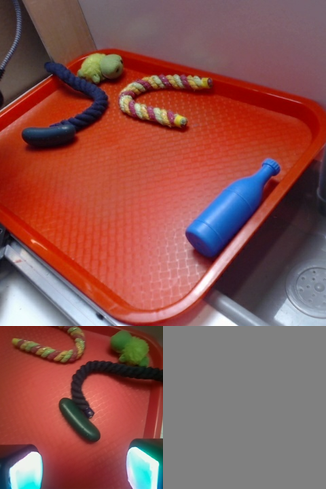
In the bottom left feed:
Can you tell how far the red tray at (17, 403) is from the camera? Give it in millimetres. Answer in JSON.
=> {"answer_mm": 170}
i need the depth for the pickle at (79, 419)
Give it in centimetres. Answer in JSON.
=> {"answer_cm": 15.1}
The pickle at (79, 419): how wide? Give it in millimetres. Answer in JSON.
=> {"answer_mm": 24}
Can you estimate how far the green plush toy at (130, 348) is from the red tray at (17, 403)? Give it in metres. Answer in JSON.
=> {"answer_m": 0.194}
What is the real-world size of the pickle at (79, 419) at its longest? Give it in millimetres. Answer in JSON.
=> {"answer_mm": 74}
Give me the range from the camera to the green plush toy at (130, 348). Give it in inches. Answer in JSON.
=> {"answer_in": 6.5}
